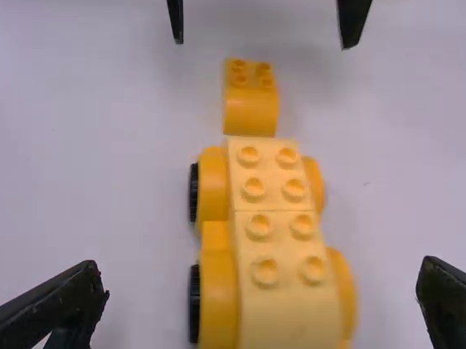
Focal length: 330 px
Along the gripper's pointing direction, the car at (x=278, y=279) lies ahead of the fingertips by 0.2 inches.
